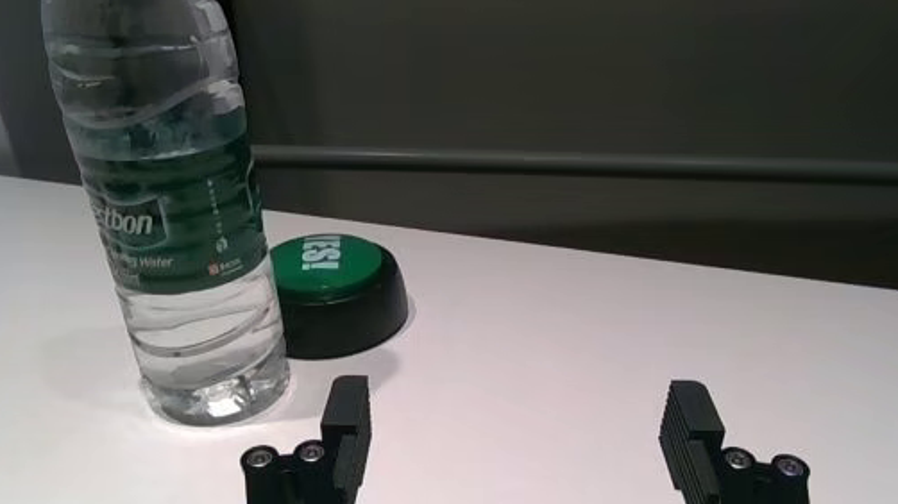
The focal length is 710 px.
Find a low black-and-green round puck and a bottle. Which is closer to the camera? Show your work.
Low black-and-green round puck: pixel (342, 290), depth ≈ 34.3 cm
Bottle: pixel (138, 43), depth ≈ 22.9 cm
Compare the depths: 22.9 < 34.3
Closer: bottle
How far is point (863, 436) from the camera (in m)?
0.300
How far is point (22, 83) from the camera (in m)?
0.593
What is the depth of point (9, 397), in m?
0.324
